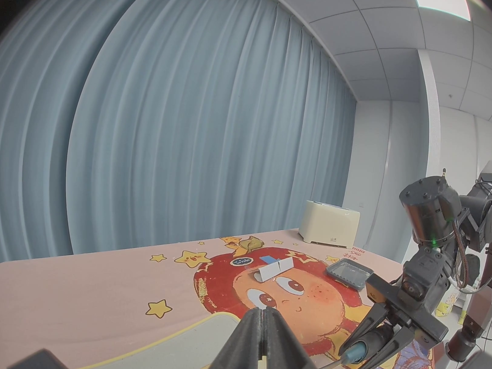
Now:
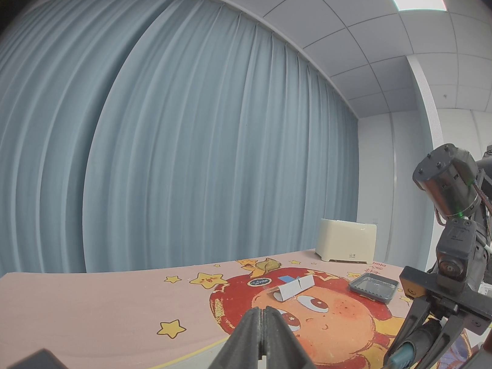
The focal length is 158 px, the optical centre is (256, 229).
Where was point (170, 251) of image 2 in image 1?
[155, 223]
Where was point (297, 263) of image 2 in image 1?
[280, 243]
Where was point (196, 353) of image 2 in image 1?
[182, 331]
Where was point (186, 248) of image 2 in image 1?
[171, 221]
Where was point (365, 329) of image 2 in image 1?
[335, 314]
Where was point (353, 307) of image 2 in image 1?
[327, 291]
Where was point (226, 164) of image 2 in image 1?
[215, 136]
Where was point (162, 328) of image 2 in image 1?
[150, 309]
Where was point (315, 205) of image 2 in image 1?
[303, 183]
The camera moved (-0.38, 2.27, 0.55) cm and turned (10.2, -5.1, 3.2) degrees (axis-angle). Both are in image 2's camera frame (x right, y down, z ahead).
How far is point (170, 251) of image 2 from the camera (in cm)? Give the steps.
Match in image 1: (155, 223)
Lens distortion: too large to triangulate
Estimated depth ~ 80.8 cm
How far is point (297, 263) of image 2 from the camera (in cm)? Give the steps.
Match in image 1: (280, 243)
Lens distortion: small
Without the rotation = (280, 243) rotated by (-10.2, 5.1, -3.2) degrees = (297, 271)
Parallax in y = 271 - 263 = 8 px, too small to triangulate
Estimated depth ~ 52.2 cm
